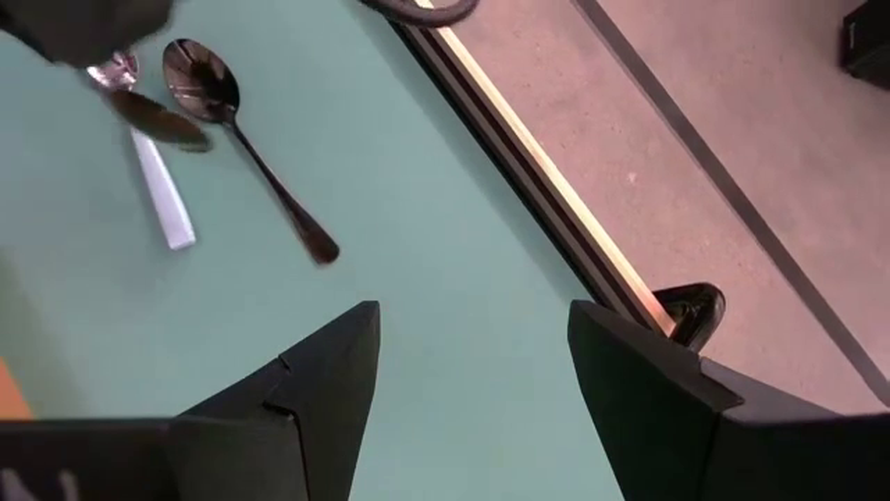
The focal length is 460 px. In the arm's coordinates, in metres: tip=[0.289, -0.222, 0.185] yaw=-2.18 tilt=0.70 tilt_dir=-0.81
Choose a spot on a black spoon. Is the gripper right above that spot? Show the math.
Black spoon: pixel (249, 146)
Spot straight below the gripper: (410, 374)
Gap right in the image ≈ -0.113 m
Gap up in the image ≈ 0.143 m
Image right, in the arm's axes = (cos(yaw), sin(yaw)) = (cos(-2.18), sin(-2.18)) = (-0.572, -0.820)
Image up, in the arm's axes = (-sin(yaw), cos(yaw)) = (0.820, -0.572)
Move = gap right × image right + gap up × image up = -0.113 × (-0.572, -0.820) + 0.143 × (0.820, -0.572) = (0.182, 0.011) m
Goal = tip + move = (0.289, -0.222) + (0.182, 0.011) = (0.471, -0.211) m
Distance to move = √(0.182² + 0.011²) = 0.182 m
Lined up (within 0.02 m)? 0.182 ≥ 0.02, so no
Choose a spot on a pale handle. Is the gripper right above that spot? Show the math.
Pale handle: pixel (159, 202)
Spot straight below the gripper: (410, 374)
Gap right in the image ≈ -0.160 m
Gap up in the image ≈ 0.098 m
Image right, in the arm's axes = (cos(yaw), sin(yaw)) = (cos(-2.18), sin(-2.18)) = (-0.572, -0.820)
Image up, in the arm's axes = (-sin(yaw), cos(yaw)) = (0.820, -0.572)
Move = gap right × image right + gap up × image up = -0.160 × (-0.572, -0.820) + 0.098 × (0.820, -0.572) = (0.172, 0.075) m
Goal = tip + move = (0.289, -0.222) + (0.172, 0.075) = (0.461, -0.147) m
Distance to move = √(0.172² + 0.075²) = 0.188 m
Lined up (within 0.02 m)? 0.188 ≥ 0.02, so no
